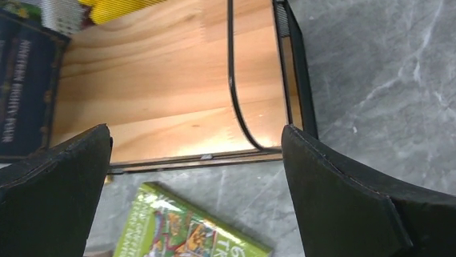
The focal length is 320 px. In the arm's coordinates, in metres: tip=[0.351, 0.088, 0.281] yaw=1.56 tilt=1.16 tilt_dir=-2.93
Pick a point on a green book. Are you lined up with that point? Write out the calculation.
Green book: at (172, 244)
Going straight down, the gripper lands at: (261, 147)
Gap right in the image ≈ -0.173 m
Gap up in the image ≈ -0.112 m
Image right, in the arm's axes = (cos(yaw), sin(yaw)) = (cos(1.56), sin(1.56)) = (0.011, 1.000)
Image up, in the arm's axes = (-sin(yaw), cos(yaw)) = (-1.000, 0.011)
Move = gap right × image right + gap up × image up = -0.173 × (0.011, 1.000) + (-0.112) × (-1.000, 0.011) = (0.110, -0.174) m
Goal = tip + move = (0.351, 0.088) + (0.110, -0.174) = (0.461, -0.086) m
Distance to move = √(0.110² + (-0.174)²) = 0.206 m
Lined up (within 0.02 m)? 0.206 ≥ 0.02, so no
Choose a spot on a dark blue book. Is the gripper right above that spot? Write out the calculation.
Dark blue book: at (2, 58)
Going straight down, the gripper lands at: (261, 147)
Gap right in the image ≈ -0.225 m
Gap up in the image ≈ 0.086 m
Image right, in the arm's axes = (cos(yaw), sin(yaw)) = (cos(1.56), sin(1.56)) = (0.011, 1.000)
Image up, in the arm's axes = (-sin(yaw), cos(yaw)) = (-1.000, 0.011)
Move = gap right × image right + gap up × image up = -0.225 × (0.011, 1.000) + 0.086 × (-1.000, 0.011) = (-0.088, -0.224) m
Goal = tip + move = (0.351, 0.088) + (-0.088, -0.224) = (0.263, -0.136) m
Distance to move = √((-0.088)² + (-0.224)²) = 0.241 m
Lined up (within 0.02 m)? 0.241 ≥ 0.02, so no
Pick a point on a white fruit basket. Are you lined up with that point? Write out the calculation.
White fruit basket: at (62, 12)
Going straight down, the gripper lands at: (261, 147)
Gap right in the image ≈ -0.344 m
Gap up in the image ≈ 0.229 m
Image right, in the arm's axes = (cos(yaw), sin(yaw)) = (cos(1.56), sin(1.56)) = (0.011, 1.000)
Image up, in the arm's axes = (-sin(yaw), cos(yaw)) = (-1.000, 0.011)
Move = gap right × image right + gap up × image up = -0.344 × (0.011, 1.000) + 0.229 × (-1.000, 0.011) = (-0.233, -0.341) m
Goal = tip + move = (0.351, 0.088) + (-0.233, -0.341) = (0.118, -0.253) m
Distance to move = √((-0.233)² + (-0.341)²) = 0.413 m
Lined up (within 0.02 m)? 0.413 ≥ 0.02, so no
